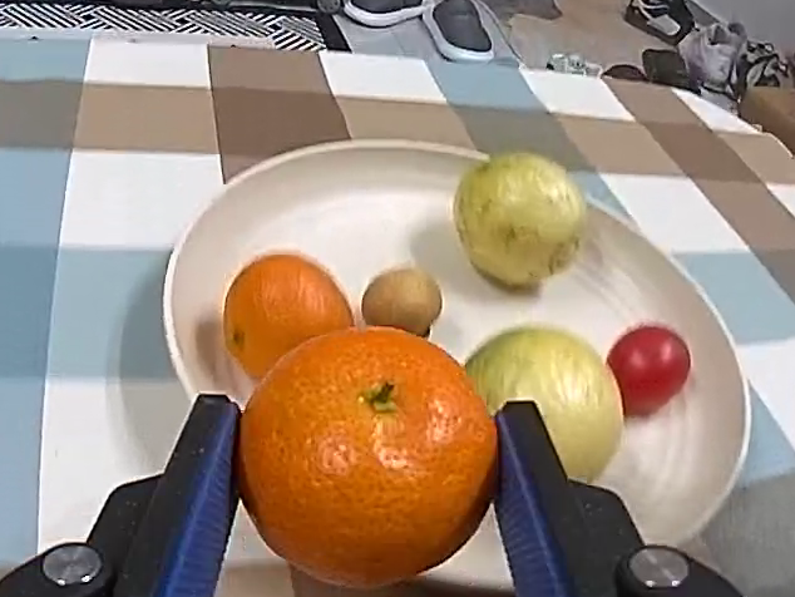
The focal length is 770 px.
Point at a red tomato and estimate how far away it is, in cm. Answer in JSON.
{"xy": [653, 363], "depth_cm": 25.9}
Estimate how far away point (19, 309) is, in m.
0.262
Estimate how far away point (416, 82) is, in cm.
47.0
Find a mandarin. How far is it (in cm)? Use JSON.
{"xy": [369, 442], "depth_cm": 9.1}
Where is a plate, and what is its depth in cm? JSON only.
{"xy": [361, 210], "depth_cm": 32.3}
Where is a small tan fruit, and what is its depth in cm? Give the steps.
Pixel: (403, 300)
Endpoints: (367, 290), (441, 307)
Apparent size = sqrt((441 - 367)^2 + (307 - 290)^2) = 76 px
Actual size: about 2.7 cm
Depth = focal length * actual size / apparent size = 770 * 2.7 / 76 = 27.4 cm
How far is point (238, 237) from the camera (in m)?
0.292
